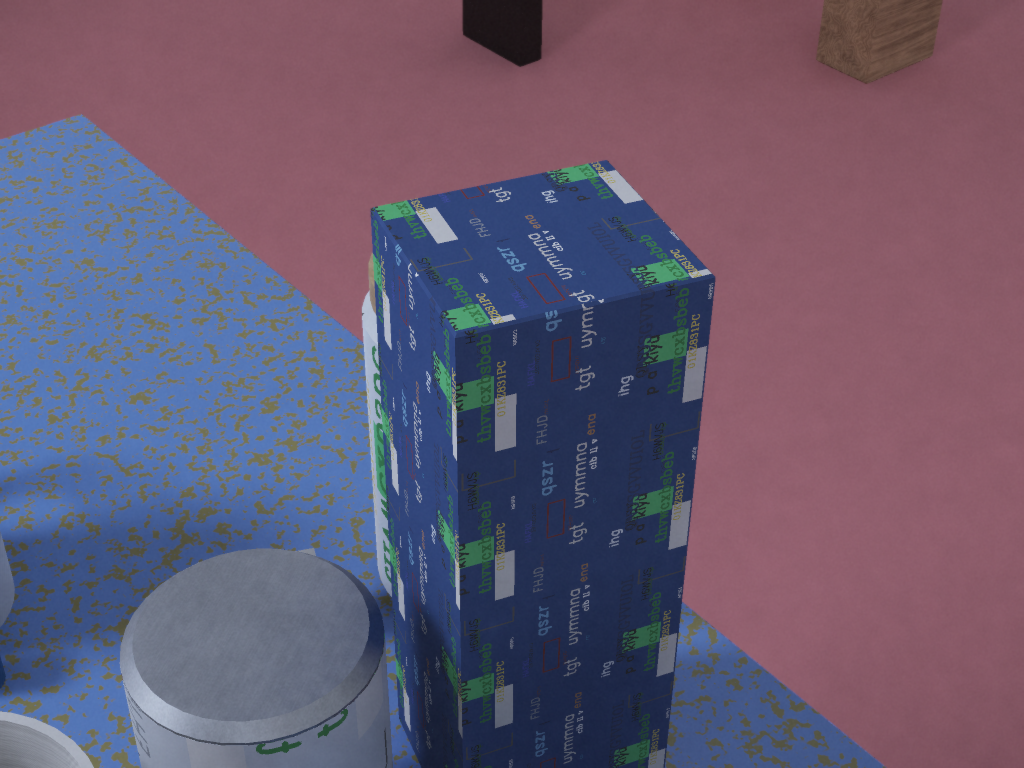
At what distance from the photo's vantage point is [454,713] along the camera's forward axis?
0.470 m

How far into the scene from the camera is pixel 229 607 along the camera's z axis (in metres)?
0.445

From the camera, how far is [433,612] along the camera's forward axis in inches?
18.32

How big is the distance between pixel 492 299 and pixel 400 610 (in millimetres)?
156

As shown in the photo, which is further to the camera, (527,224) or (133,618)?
(133,618)

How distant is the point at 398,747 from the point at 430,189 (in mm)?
2047

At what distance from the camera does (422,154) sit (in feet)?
8.631

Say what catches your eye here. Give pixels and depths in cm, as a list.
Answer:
- box (538,466): 41.4 cm

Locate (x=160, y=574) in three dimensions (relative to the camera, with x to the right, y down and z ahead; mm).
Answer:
(-138, 75, 610)

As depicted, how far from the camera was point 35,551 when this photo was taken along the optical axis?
62.0 centimetres

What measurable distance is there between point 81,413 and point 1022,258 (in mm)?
1968

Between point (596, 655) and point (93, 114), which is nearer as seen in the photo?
point (596, 655)

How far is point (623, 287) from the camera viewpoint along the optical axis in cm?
39.4

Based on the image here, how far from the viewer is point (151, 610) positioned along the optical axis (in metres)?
0.444

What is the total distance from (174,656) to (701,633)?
0.229 metres

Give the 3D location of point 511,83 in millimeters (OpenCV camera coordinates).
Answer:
(-1, -548, 2841)

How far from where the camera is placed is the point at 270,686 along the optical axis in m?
0.421

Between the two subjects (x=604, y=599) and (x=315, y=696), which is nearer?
(x=315, y=696)
